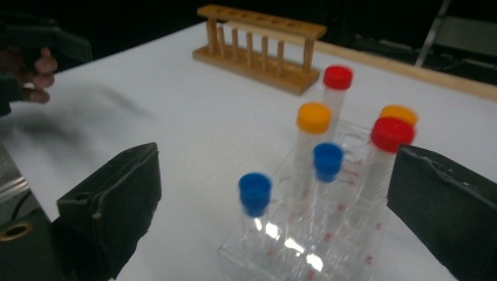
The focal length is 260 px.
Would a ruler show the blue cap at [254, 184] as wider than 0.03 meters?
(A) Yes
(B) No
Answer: B
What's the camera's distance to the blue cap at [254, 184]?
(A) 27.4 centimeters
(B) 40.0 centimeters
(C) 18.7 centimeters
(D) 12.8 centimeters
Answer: D
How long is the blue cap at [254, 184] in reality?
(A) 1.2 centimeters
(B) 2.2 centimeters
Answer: B
